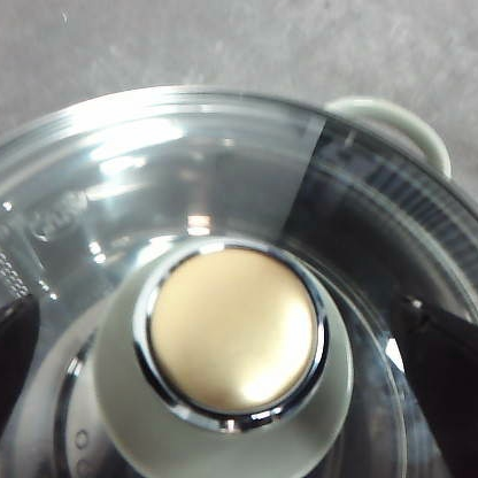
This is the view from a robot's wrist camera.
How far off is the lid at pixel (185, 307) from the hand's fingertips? approx 0.9 centimetres
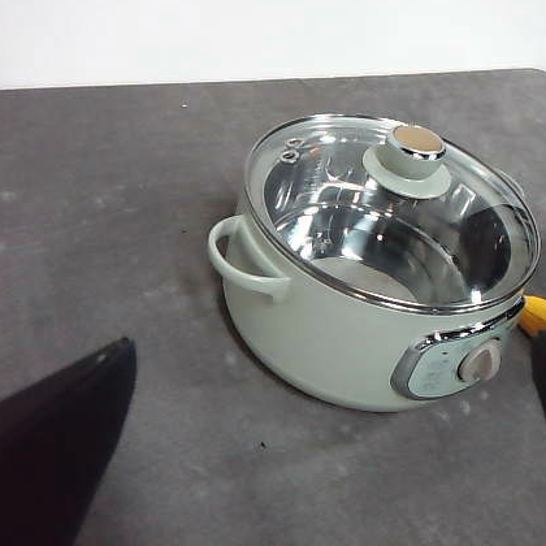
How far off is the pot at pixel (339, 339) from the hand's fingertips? approx 27.3 centimetres
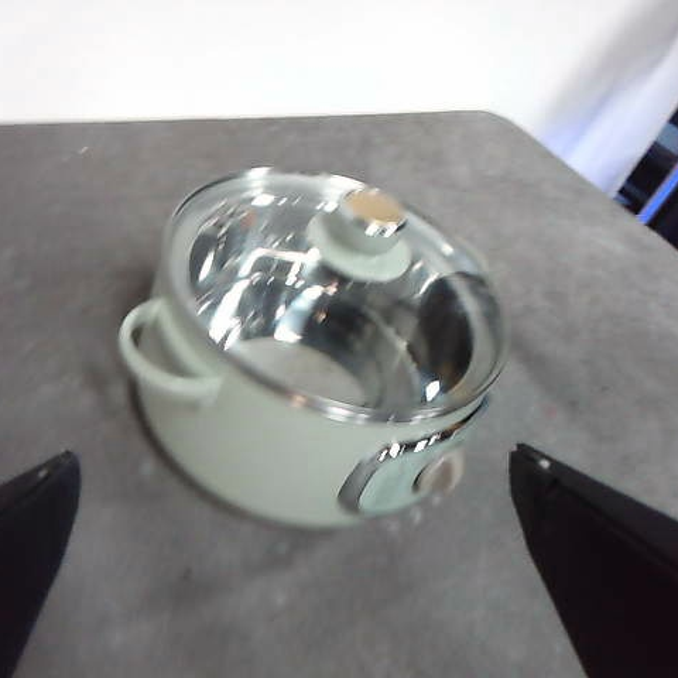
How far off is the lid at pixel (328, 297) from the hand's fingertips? approx 39.4 centimetres
